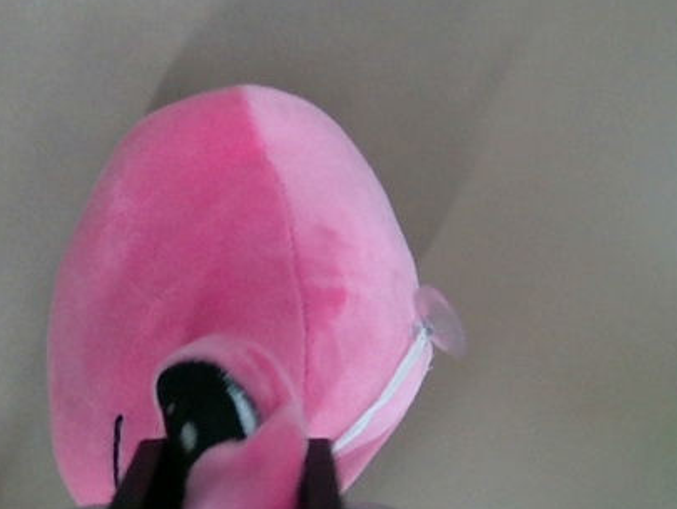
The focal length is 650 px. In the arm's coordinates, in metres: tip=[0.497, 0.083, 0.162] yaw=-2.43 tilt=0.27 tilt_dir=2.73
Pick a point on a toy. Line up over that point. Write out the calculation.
Toy: pixel (243, 313)
Where the gripper would land: (235, 472)
Offset right in the picture ≈ 0.006 m
Offset up in the picture ≈ 0.031 m
Picture right, in the arm's axes = (cos(yaw), sin(yaw)) = (cos(-2.43), sin(-2.43)) = (-0.757, -0.653)
Picture up, in the arm's axes = (-sin(yaw), cos(yaw)) = (0.653, -0.757)
Move = offset right × picture right + offset up × picture up = 0.006 × (-0.757, -0.653) + 0.031 × (0.653, -0.757) = (0.016, -0.027) m
New position = tip + move = (0.497, 0.083) + (0.016, -0.027) = (0.513, 0.056) m
Length of the move = √(0.016² + (-0.027)²) = 0.031 m
Lined up before the move (within 0.02 m)? 0.031 ≥ 0.02, so no
